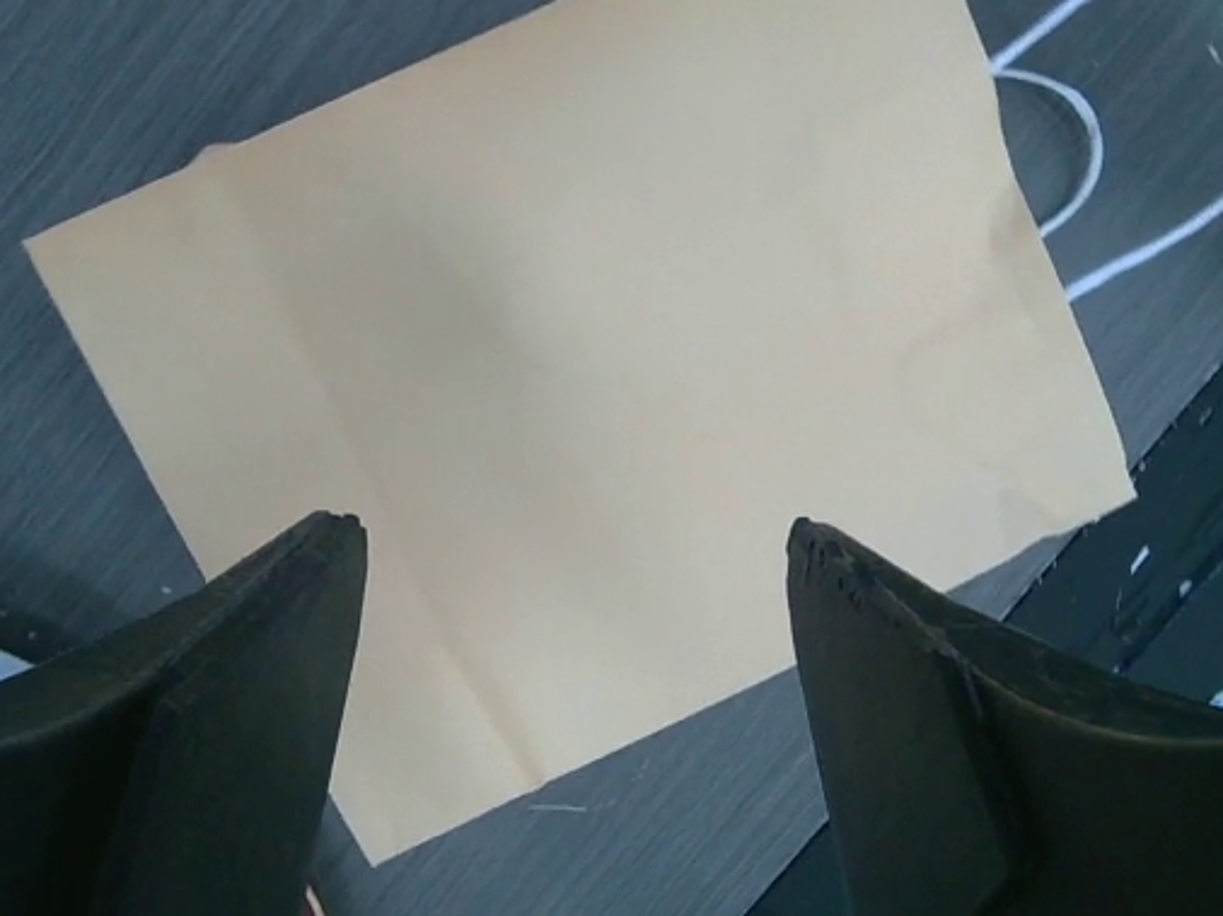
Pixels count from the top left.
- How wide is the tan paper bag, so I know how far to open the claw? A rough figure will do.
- 10 in.
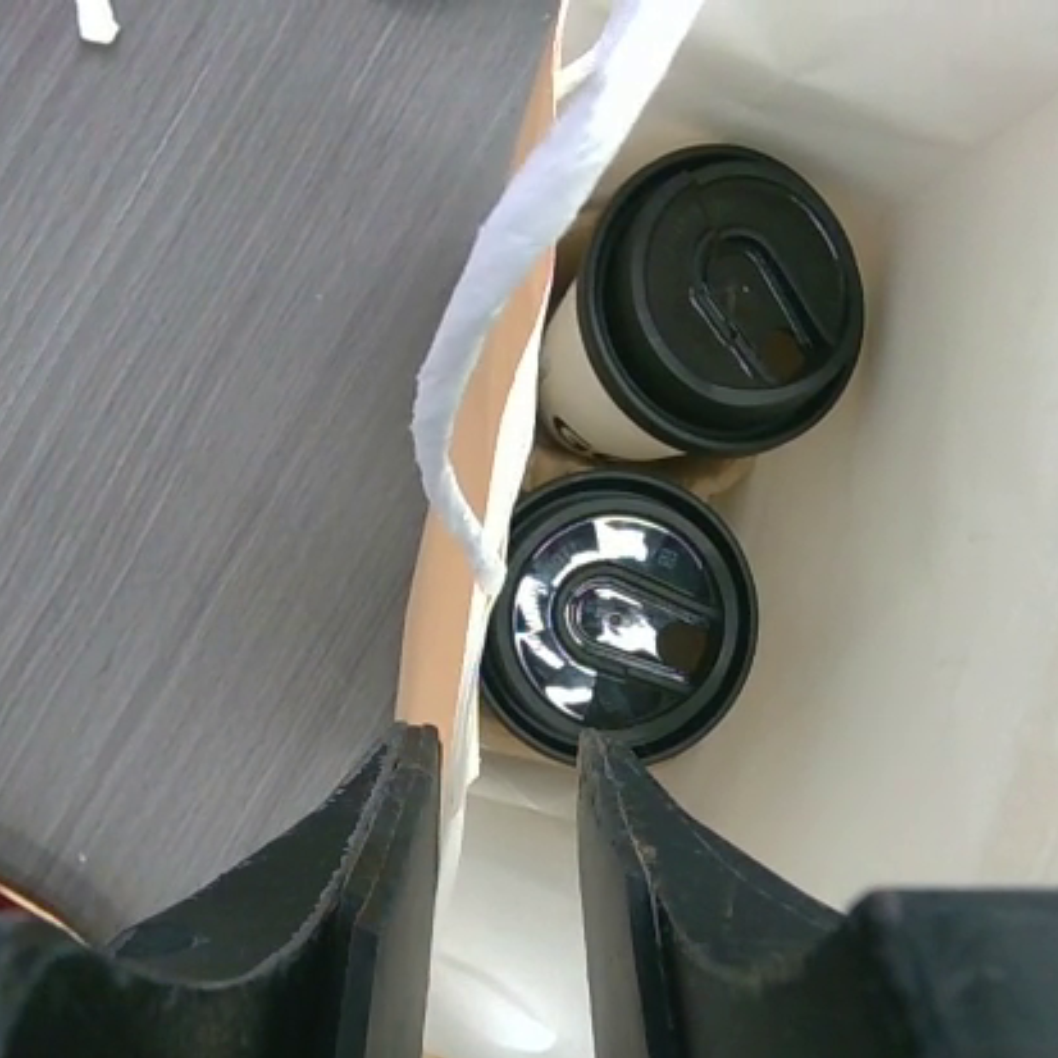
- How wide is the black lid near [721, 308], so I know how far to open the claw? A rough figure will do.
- 3 in.
